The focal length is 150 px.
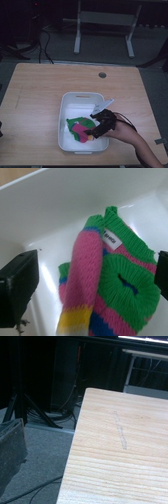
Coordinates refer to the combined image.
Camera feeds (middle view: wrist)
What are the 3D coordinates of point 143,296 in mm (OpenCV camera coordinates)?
(55, 41, 141)

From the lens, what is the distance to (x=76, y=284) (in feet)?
0.412

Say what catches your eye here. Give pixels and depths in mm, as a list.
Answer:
- garment [108, 280]: 142 mm

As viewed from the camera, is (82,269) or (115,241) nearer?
(82,269)

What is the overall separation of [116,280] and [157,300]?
41mm

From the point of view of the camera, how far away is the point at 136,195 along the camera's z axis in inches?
8.81

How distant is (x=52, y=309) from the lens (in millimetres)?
189

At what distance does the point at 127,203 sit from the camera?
0.746 feet

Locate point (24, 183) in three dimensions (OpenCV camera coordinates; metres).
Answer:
(-0.059, -0.068, 0.148)

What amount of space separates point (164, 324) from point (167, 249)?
0.299 feet

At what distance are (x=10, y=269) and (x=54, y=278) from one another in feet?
0.441

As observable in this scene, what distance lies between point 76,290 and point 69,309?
0.015 meters

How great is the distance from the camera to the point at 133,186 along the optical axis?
0.679ft

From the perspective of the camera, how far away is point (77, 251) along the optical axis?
0.475ft

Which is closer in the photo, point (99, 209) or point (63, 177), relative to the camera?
point (63, 177)

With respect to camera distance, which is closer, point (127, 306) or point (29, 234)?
point (127, 306)

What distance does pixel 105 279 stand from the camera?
141 mm

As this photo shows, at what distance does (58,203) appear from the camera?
0.613ft
